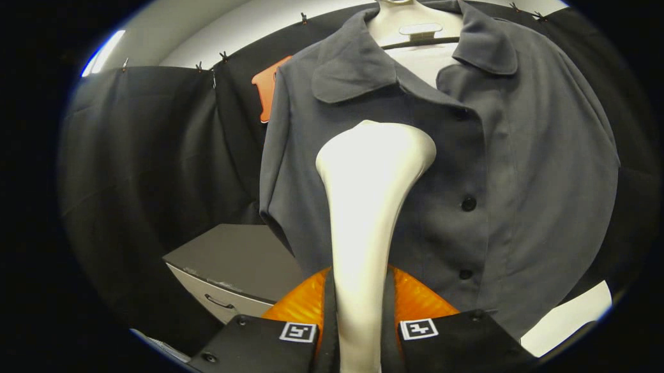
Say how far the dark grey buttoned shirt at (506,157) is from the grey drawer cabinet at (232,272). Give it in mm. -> My estimate is 496 mm.
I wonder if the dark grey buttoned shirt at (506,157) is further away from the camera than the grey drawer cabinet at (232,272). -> nope
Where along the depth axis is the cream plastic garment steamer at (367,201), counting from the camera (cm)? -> I'd say 11.9 cm.
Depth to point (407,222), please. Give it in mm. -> Roughly 197 mm.
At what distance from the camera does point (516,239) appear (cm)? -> Close to 14.6 cm.
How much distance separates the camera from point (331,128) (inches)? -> Point (331,128) sits about 8.3 in away.
